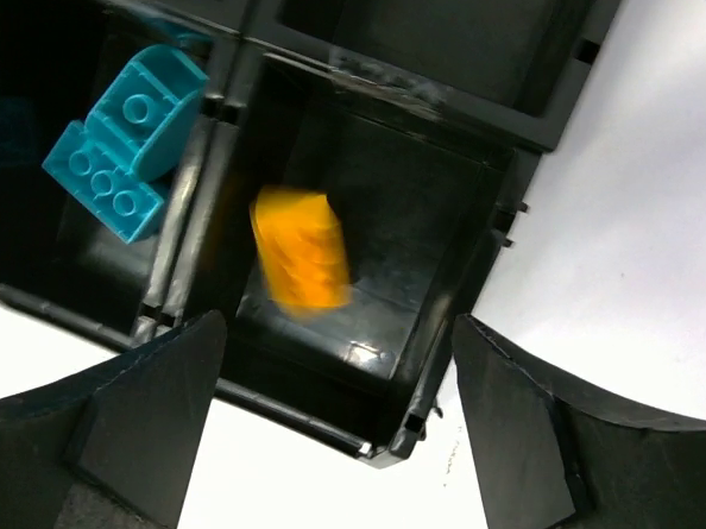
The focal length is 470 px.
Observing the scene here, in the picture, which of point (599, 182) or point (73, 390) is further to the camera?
point (599, 182)

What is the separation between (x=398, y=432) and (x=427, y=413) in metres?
0.016

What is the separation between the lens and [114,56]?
25.8 cm

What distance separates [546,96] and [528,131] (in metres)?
0.019

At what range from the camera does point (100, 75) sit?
260 millimetres

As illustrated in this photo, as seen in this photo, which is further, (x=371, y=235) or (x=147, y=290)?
(x=371, y=235)

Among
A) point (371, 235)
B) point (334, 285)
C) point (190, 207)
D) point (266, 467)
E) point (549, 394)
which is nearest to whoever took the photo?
point (549, 394)

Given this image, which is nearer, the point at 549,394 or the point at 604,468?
the point at 604,468

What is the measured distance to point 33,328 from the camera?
295 millimetres

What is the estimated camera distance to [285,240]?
217mm

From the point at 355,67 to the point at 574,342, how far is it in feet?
0.607

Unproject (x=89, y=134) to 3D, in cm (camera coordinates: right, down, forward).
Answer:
(-12.9, -6.3, 22.6)

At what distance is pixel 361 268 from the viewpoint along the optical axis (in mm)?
259

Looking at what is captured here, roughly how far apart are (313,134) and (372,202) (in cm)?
4.8

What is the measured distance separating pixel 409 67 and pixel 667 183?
14.3 cm

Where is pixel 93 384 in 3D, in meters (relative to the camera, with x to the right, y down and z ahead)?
(-0.049, 0.023, 0.087)

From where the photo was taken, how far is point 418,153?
0.806 feet

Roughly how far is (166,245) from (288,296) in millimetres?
63

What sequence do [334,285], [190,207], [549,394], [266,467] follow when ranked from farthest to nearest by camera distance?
[266,467], [334,285], [190,207], [549,394]

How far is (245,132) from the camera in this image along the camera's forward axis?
0.605 ft

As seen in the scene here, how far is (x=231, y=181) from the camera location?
19.1 cm

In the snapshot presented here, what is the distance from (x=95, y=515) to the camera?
0.078 m

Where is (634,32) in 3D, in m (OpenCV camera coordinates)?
(0.137, -0.113, 0.226)
